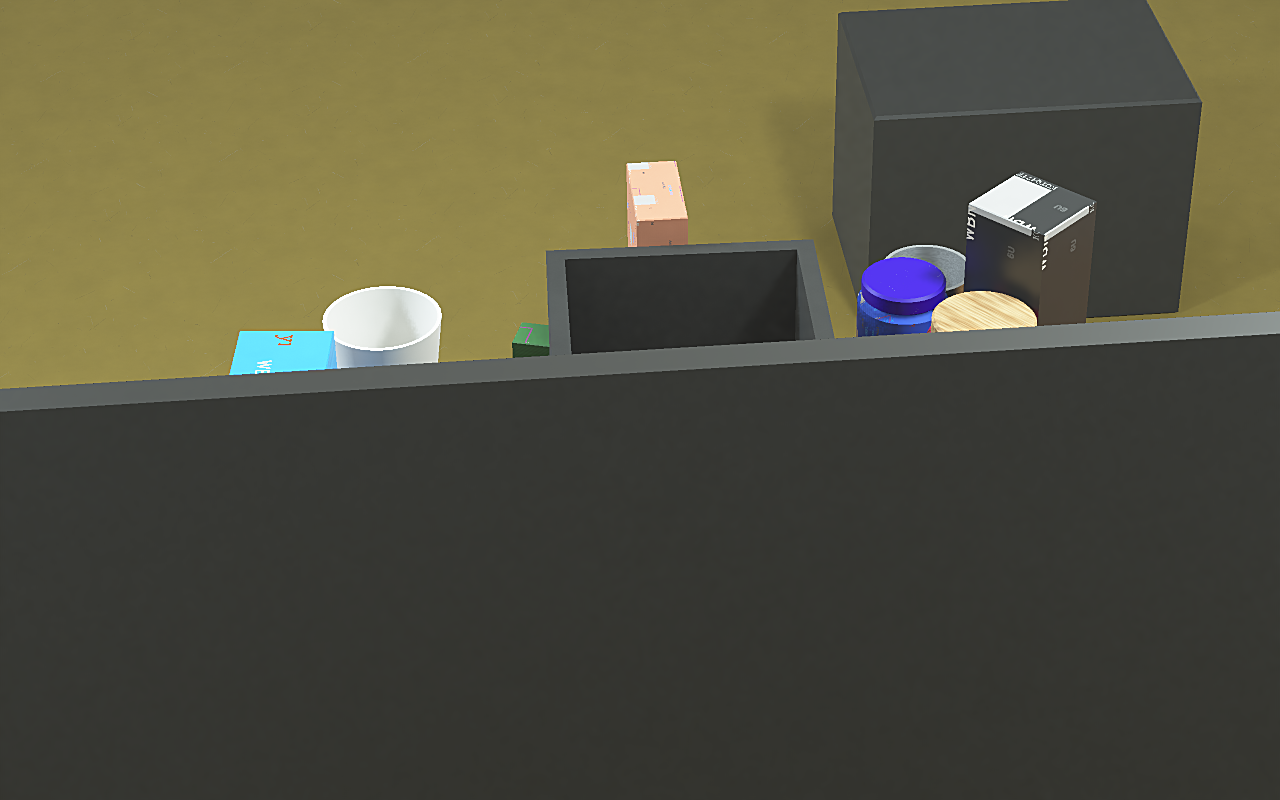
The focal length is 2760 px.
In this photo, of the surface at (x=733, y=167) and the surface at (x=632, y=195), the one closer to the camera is the surface at (x=632, y=195).
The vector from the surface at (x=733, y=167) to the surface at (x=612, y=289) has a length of 2.0 m.
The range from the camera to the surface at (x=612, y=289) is 2.1 m.
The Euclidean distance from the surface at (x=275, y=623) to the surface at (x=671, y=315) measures 0.7 m.
